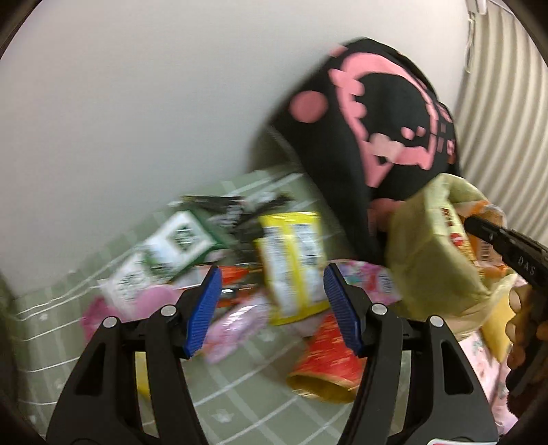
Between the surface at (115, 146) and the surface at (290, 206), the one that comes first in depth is the surface at (115, 146).
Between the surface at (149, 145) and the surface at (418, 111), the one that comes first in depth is the surface at (149, 145).
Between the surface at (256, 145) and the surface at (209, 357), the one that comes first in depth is the surface at (209, 357).
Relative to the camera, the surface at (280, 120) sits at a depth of 24.5 cm.
